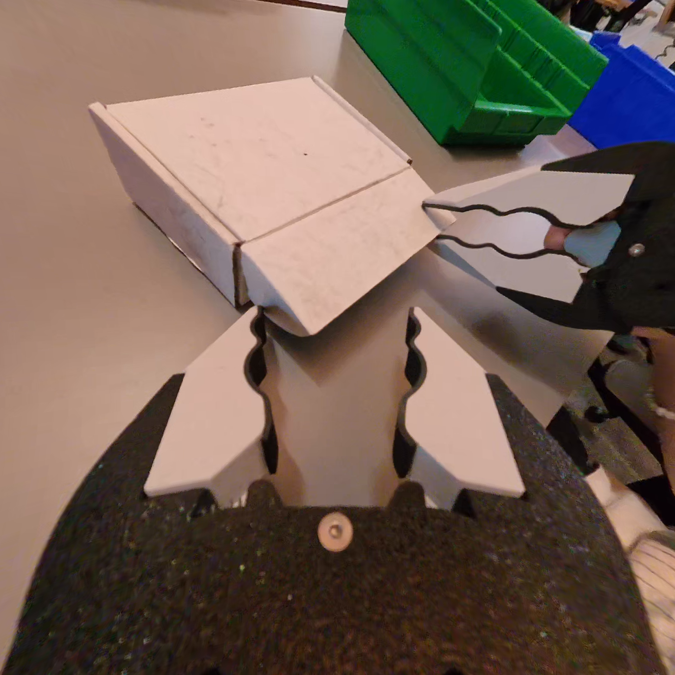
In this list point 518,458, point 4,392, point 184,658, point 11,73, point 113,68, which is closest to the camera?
point 184,658

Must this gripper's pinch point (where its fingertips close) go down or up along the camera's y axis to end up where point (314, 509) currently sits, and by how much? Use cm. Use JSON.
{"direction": "down", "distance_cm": 4.6}

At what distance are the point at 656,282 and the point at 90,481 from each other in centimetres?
24.0

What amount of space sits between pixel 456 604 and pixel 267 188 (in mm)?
167

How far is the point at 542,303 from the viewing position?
17.2 centimetres

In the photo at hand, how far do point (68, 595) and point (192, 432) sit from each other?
3.2cm

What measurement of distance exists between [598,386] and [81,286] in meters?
0.482

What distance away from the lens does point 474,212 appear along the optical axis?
300 mm

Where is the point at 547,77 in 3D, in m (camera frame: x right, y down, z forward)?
(0.283, -0.351, 0.382)

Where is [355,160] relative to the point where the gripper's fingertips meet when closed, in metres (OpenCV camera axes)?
(0.012, -0.100, 0.031)

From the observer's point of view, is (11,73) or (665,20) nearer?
(11,73)

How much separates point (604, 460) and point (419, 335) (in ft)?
5.293

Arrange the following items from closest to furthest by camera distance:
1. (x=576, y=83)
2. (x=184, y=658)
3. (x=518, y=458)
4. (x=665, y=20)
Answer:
(x=184, y=658), (x=518, y=458), (x=576, y=83), (x=665, y=20)

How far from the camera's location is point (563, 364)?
0.235 m

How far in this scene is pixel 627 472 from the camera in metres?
1.191

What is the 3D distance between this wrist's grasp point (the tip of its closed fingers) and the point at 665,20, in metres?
1.142

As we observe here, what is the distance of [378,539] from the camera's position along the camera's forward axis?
49mm

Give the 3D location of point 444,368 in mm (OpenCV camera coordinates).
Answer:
(35, 10, 94)

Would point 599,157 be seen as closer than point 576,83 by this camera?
Yes

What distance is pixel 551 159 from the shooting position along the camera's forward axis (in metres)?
0.430

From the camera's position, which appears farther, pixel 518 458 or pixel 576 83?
pixel 576 83

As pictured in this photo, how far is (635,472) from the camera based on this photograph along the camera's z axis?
1.206 m

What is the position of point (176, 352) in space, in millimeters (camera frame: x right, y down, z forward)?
(-86, 8, 151)

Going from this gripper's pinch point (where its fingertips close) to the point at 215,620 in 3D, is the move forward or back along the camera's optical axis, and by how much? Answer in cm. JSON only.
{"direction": "back", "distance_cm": 11.2}

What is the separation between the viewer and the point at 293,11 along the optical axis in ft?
1.276

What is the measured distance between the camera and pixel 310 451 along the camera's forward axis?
5.88 inches

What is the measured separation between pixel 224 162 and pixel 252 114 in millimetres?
50
